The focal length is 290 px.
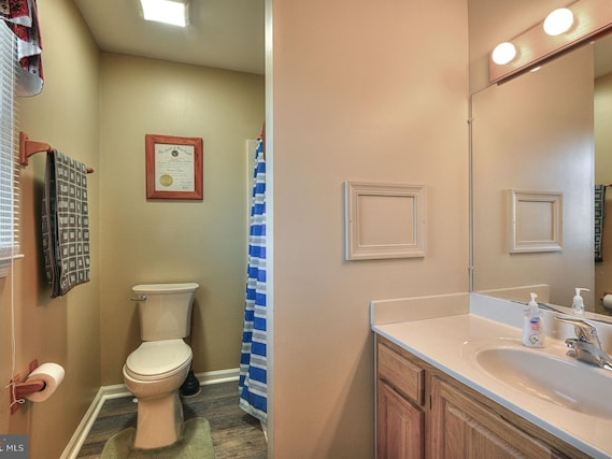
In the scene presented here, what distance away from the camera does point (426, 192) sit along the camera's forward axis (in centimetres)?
145

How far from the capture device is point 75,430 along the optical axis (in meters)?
1.65

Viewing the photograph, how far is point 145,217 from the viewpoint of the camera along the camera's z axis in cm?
223

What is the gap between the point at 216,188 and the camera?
7.85ft

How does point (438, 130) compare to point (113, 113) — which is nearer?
point (438, 130)

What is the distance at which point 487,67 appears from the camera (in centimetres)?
149

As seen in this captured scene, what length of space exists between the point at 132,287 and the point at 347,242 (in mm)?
1798

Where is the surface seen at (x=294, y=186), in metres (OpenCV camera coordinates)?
(-0.05, -0.18, 1.25)

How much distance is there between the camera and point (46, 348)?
1.32 metres

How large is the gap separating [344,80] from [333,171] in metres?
0.42

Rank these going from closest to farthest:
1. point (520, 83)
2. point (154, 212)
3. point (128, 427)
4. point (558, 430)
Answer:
point (558, 430), point (520, 83), point (128, 427), point (154, 212)

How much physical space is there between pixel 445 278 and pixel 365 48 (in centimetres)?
119

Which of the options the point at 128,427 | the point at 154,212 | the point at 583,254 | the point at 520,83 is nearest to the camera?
the point at 583,254

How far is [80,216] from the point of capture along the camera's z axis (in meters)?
1.54

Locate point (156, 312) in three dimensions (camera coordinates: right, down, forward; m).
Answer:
(-1.09, 0.60, 2.07)

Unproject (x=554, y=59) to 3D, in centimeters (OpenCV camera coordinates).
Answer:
(105, -72, 126)

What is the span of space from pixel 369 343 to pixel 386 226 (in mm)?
557

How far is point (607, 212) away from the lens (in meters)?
1.09

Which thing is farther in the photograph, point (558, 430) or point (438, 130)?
point (438, 130)

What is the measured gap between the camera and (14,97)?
110 centimetres

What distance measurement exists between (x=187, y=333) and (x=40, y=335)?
3.27 ft

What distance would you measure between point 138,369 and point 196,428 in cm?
57
